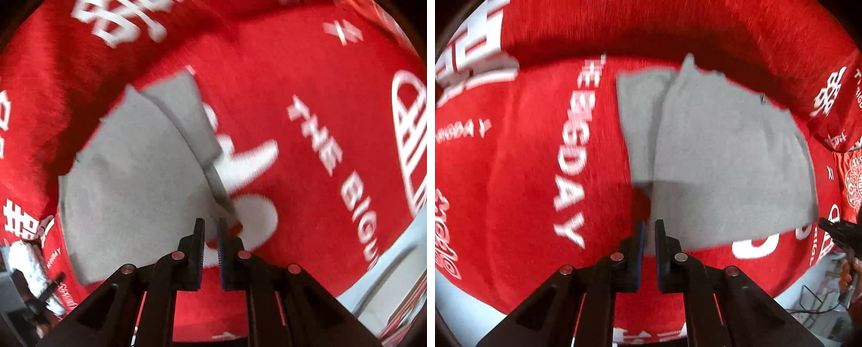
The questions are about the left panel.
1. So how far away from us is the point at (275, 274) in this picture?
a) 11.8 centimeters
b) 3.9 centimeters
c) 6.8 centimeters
c
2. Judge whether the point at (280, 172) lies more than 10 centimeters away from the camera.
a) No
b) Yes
b
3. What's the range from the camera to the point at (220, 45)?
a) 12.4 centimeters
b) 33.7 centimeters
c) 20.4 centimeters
c
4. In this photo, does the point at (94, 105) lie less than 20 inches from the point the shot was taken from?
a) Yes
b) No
a
